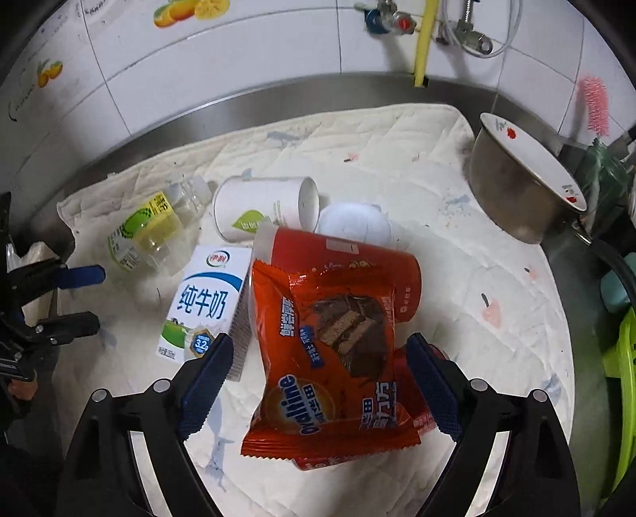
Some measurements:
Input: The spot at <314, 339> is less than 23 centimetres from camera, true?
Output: Yes
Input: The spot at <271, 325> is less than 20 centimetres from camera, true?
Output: Yes
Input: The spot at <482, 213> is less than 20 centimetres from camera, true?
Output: No
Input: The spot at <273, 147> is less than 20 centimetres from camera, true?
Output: No
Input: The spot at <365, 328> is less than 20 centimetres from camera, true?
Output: Yes
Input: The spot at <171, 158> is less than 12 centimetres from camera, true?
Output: No
